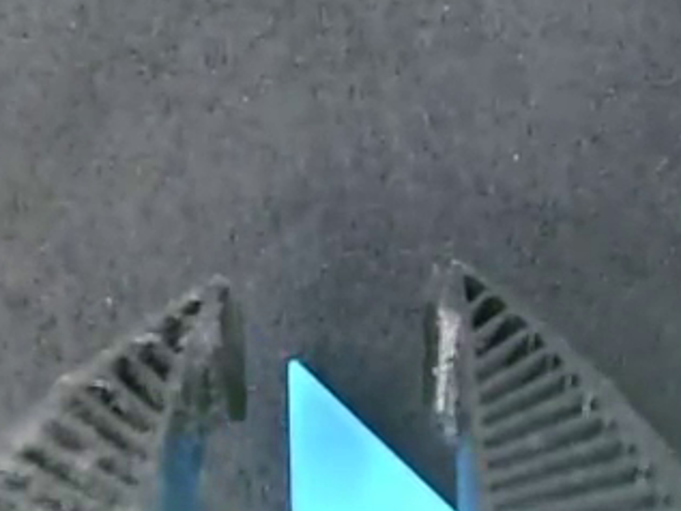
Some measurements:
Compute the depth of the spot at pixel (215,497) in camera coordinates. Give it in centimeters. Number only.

15

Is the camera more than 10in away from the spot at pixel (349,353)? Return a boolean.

false

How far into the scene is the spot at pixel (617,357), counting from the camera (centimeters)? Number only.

16

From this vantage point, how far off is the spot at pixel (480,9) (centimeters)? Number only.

16

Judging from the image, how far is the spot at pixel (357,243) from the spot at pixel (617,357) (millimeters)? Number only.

44

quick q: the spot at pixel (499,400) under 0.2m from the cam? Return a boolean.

true

